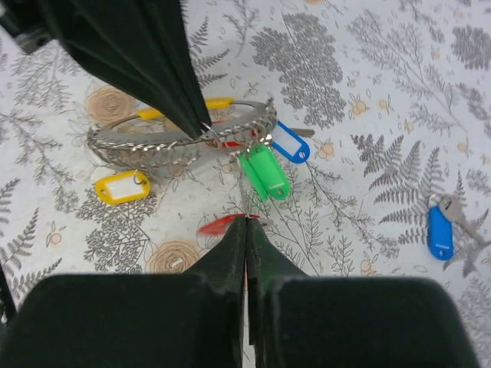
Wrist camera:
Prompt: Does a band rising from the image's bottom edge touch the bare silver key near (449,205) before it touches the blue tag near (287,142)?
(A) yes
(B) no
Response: A

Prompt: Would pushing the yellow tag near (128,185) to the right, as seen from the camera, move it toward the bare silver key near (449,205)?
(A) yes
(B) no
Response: A

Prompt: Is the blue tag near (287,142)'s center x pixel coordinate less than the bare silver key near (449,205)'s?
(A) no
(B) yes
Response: B

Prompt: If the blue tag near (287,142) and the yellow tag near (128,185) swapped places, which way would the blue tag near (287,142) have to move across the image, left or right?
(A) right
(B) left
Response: B

